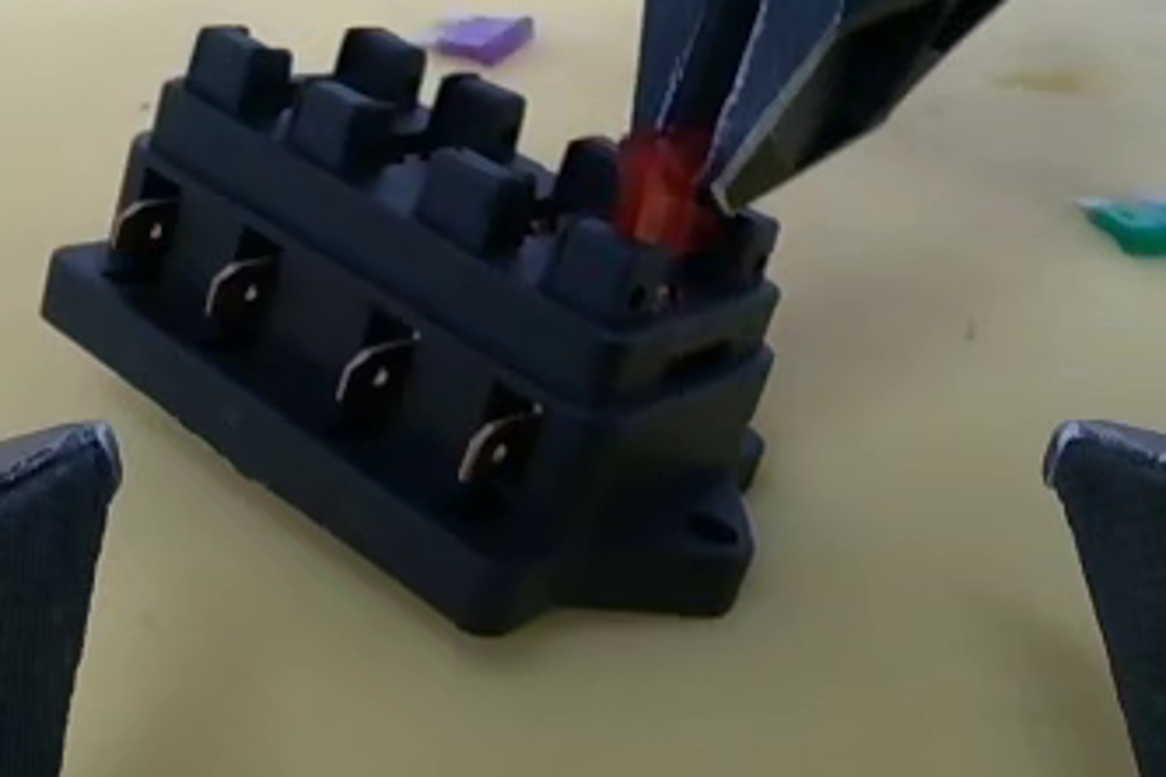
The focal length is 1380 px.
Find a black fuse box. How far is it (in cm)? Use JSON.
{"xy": [404, 320], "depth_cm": 13.3}
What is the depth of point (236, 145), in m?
0.146
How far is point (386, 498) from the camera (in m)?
0.130
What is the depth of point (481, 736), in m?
0.120
